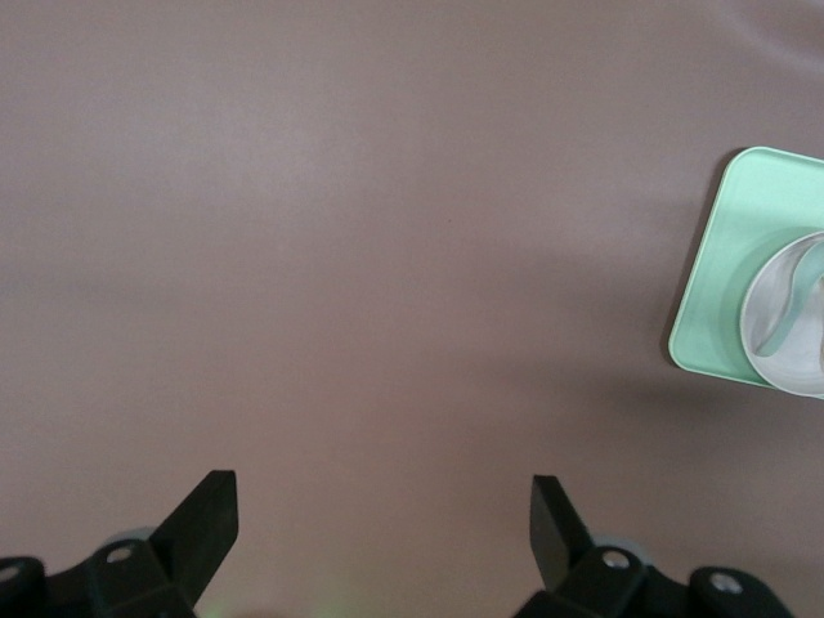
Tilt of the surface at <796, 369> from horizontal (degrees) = 27
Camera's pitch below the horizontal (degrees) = 80
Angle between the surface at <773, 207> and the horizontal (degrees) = 1
